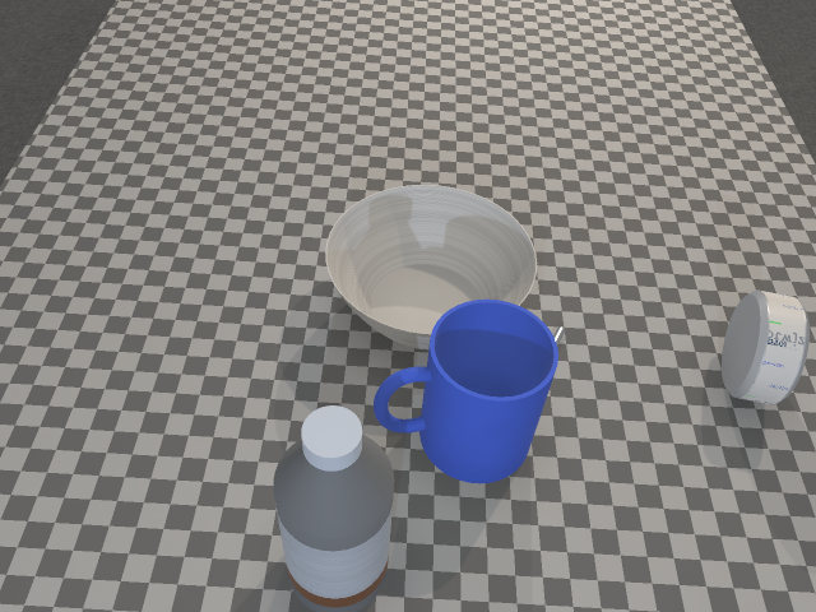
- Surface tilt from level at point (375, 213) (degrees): 64 degrees
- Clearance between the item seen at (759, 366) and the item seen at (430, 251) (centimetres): 16.4 centimeters
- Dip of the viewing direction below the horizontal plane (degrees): 49 degrees
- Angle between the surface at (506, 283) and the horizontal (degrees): 59 degrees
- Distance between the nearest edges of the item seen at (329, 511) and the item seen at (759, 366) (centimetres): 28.8 centimeters
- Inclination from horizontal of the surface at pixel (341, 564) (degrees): 90 degrees
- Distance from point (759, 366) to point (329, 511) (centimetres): 34.1 centimeters
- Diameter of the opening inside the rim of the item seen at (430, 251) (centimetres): 16.7 centimeters
